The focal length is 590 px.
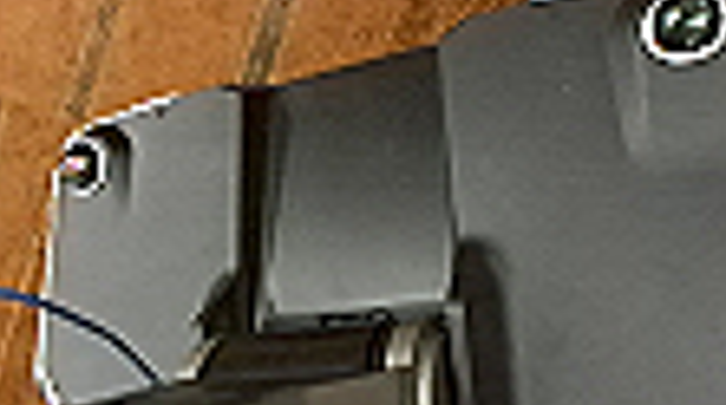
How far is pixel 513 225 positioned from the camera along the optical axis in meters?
0.40

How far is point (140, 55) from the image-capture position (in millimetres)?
956

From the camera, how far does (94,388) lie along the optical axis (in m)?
0.54

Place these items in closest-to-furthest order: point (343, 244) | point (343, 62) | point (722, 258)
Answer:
point (722, 258) < point (343, 244) < point (343, 62)

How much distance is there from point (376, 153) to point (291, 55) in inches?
14.91

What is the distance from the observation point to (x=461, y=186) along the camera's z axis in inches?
16.77

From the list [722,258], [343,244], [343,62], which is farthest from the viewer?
[343,62]

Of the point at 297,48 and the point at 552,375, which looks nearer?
the point at 552,375

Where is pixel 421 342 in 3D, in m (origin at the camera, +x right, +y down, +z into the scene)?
(0.035, 0.083, 0.341)

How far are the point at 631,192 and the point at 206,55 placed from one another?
689 mm

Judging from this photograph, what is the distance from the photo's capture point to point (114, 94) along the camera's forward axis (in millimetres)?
966

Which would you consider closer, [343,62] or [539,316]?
[539,316]

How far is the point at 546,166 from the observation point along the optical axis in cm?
40.6

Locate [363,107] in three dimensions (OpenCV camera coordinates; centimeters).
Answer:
(0.1, -8.4, 53.4)

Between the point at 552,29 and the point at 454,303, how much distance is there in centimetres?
21.5

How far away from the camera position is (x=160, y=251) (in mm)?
544

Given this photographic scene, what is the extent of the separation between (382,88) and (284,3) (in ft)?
1.28

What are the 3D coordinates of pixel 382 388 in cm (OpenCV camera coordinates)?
(1.1, 10.0, 31.0)

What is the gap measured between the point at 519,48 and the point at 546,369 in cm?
23.1

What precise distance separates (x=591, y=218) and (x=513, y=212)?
52mm

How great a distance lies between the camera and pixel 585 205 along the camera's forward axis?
0.39m

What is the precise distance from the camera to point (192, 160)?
55.8cm

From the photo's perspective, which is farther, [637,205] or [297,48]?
[297,48]
